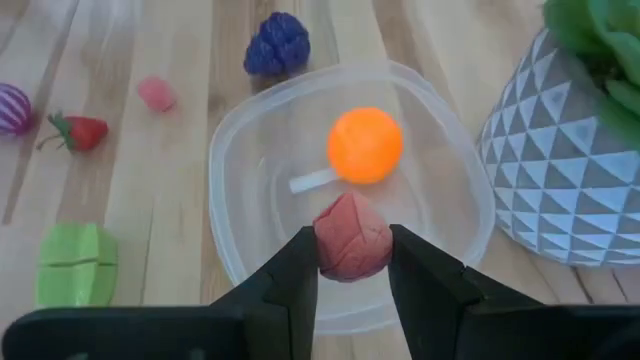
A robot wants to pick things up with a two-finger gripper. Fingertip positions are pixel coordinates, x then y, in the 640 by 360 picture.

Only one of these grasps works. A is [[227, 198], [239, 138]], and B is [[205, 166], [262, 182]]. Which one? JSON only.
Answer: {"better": "B", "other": "too_narrow"}

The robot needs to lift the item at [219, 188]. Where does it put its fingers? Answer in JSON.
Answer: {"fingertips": [[199, 188], [271, 207]]}

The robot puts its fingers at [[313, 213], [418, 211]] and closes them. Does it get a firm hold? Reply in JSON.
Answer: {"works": false, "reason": "misses"}

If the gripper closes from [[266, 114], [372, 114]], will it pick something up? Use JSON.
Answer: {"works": false, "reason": "slips"}

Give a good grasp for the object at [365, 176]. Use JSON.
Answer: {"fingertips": [[316, 157], [413, 154]]}

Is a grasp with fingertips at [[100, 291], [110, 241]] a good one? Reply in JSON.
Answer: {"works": false, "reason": "too_narrow"}

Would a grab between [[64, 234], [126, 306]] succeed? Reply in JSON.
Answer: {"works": true}

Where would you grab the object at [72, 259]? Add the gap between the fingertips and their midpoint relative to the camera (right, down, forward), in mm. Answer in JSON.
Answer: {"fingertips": [[59, 319], [118, 217]], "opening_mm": 80, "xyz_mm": [-175, 64, 245]}

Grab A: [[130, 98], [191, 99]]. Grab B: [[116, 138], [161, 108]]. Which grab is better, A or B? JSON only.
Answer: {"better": "A", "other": "finger_hits_object"}

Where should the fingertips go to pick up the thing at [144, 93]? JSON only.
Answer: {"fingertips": [[140, 113], [181, 83]]}

